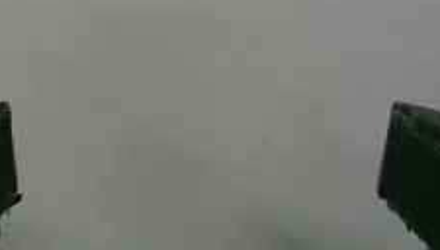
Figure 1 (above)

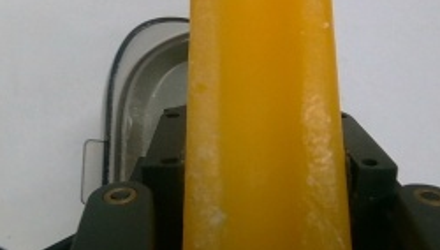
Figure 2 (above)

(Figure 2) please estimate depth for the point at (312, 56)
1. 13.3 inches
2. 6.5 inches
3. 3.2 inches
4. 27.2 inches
3. 3.2 inches
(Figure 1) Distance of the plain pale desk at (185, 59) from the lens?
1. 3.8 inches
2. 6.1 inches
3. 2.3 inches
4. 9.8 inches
2. 6.1 inches
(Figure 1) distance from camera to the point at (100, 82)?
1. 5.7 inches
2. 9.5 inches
1. 5.7 inches
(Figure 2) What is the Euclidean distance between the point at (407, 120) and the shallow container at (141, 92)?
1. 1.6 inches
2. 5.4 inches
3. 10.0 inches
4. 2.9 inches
2. 5.4 inches
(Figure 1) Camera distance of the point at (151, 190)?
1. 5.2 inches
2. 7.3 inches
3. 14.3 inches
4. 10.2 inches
1. 5.2 inches
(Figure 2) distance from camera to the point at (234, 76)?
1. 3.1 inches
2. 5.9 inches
1. 3.1 inches
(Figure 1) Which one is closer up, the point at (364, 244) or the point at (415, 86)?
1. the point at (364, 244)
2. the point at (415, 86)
1. the point at (364, 244)
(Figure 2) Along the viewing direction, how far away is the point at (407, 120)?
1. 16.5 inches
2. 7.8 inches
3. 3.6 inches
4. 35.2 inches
2. 7.8 inches
